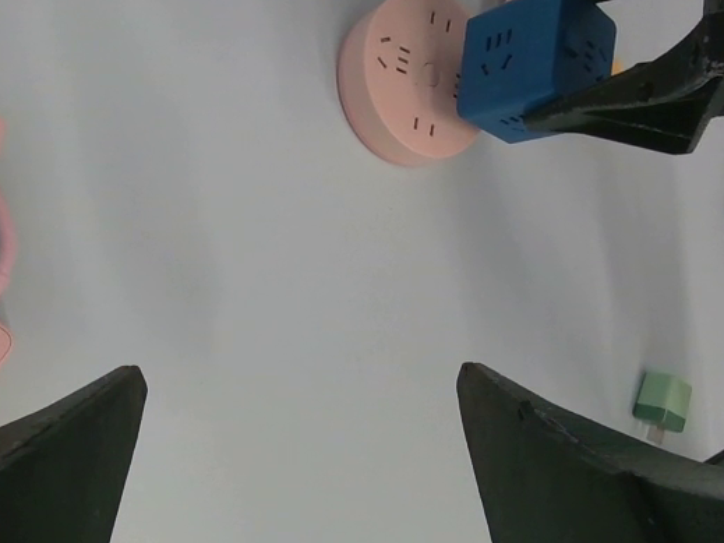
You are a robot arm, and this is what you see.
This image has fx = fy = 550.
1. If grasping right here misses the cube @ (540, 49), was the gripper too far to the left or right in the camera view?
Left.
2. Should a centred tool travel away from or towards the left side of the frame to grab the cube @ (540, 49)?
Away from.
